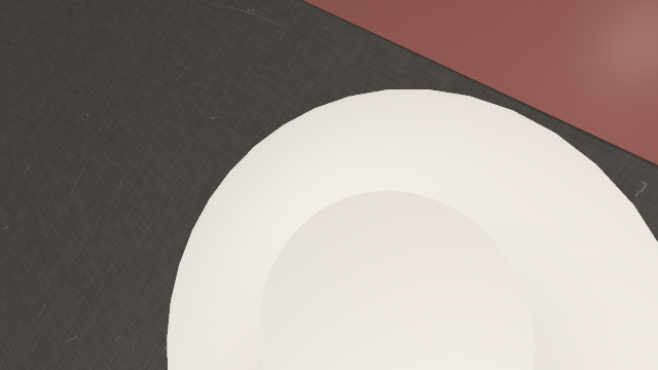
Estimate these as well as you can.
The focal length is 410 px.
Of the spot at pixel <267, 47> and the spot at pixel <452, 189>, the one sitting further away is the spot at pixel <267, 47>.
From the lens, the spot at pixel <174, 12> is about 11.5 in away.
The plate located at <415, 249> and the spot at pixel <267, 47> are 6.0 in apart.
